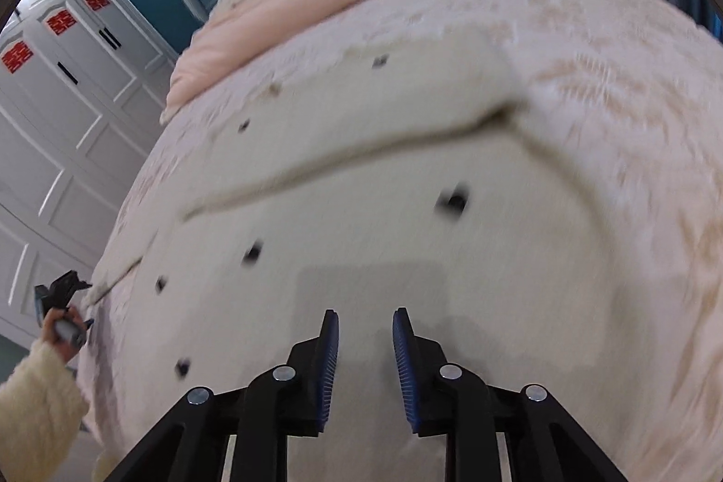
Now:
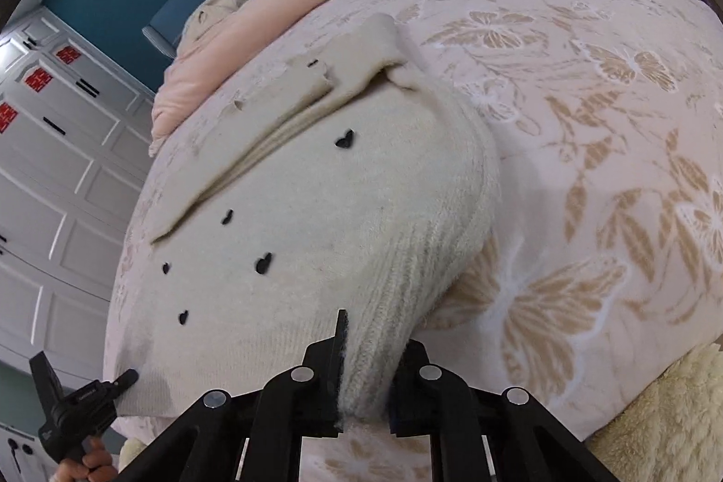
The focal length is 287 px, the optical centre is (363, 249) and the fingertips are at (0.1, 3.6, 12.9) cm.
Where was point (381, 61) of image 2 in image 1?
[504, 97]
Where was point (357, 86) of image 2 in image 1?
[467, 121]
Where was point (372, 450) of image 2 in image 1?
out of view
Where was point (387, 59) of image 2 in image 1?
[513, 96]
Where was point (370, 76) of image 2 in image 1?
[488, 112]
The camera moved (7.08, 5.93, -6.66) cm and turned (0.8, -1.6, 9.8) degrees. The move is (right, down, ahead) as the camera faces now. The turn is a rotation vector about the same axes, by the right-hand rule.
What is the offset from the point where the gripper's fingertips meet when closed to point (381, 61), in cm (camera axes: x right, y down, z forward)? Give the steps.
Match in image 1: (504, 97)
Lens distortion: too large to triangulate
Depth ~ 24.0 cm
Right of the camera ~ 1.7 cm
Down from the camera ~ -18.8 cm
Offset = (right, down, depth) - fingertips = (1.7, -18.8, 24.0) - (0.1, 3.6, 12.9) = (1.6, -22.4, 11.1) cm
Would the fingertips close on that exact spot? no
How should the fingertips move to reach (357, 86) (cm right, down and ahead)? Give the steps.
Match in image 1: (467, 121)
Lens distortion: too large to triangulate
Depth ~ 26.0 cm
Right of the camera ~ -0.7 cm
Down from the camera ~ -16.8 cm
Offset = (right, down, depth) - fingertips = (-0.7, -16.8, 26.0) - (0.1, 3.6, 12.9) = (-0.8, -20.4, 13.1) cm
Would the fingertips close on that exact spot? no
